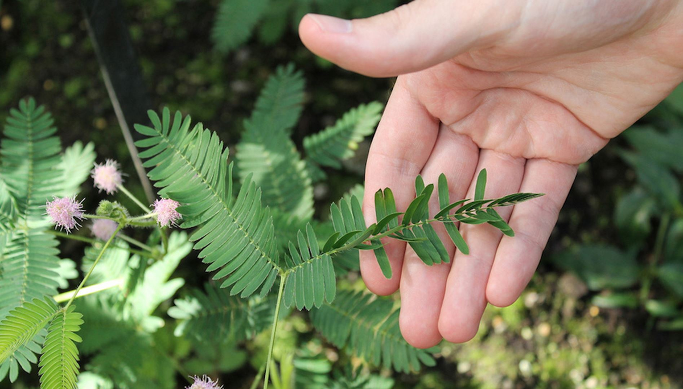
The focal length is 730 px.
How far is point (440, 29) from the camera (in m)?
0.241
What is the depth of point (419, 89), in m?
0.299
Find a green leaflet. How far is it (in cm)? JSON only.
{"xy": [212, 202], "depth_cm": 25.5}
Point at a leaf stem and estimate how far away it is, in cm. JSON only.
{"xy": [390, 232], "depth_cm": 26.0}
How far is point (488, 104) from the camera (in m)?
0.310
